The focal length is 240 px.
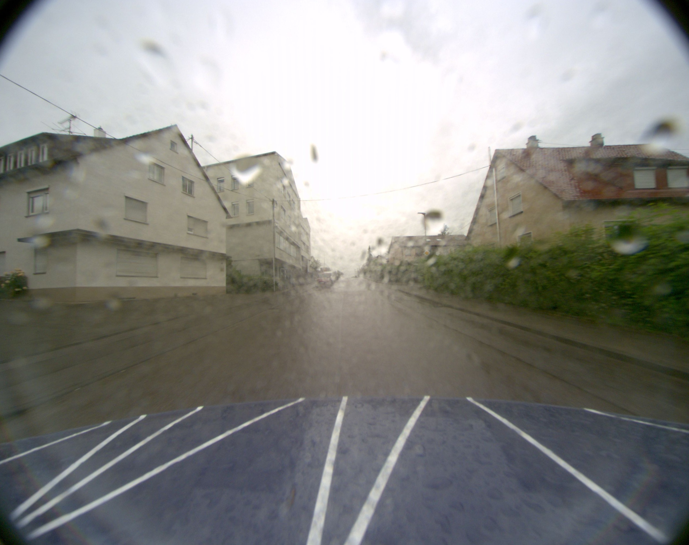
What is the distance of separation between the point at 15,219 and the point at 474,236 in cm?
2919

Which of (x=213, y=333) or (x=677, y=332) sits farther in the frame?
(x=213, y=333)

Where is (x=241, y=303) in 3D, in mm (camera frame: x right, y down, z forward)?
(-5915, 1583, 13689)

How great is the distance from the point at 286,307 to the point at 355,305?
12.0ft

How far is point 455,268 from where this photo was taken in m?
13.4

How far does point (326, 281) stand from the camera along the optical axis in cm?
2802

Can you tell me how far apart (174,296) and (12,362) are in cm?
1237

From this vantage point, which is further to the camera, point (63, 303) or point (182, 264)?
point (182, 264)

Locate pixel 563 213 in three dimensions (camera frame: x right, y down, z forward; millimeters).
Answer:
(10707, -3056, 11897)

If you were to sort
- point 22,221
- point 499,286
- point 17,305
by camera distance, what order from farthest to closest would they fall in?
point 22,221
point 17,305
point 499,286

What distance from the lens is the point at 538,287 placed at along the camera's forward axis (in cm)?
761

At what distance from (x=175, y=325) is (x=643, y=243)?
1286cm

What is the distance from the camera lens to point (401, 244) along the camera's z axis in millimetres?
47917

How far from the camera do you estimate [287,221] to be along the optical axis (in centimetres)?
3288

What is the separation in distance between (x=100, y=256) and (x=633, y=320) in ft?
66.5

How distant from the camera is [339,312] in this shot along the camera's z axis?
10.5 m

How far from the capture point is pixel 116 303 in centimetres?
1248

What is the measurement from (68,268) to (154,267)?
3.64 meters

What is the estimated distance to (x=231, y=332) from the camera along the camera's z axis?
7.65 m

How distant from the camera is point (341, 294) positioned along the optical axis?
18442 millimetres

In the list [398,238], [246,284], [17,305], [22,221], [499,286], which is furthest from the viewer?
[398,238]

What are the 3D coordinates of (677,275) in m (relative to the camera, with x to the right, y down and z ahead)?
(5.99, 0.00, 4.37)

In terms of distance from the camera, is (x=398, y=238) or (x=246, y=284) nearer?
(x=246, y=284)
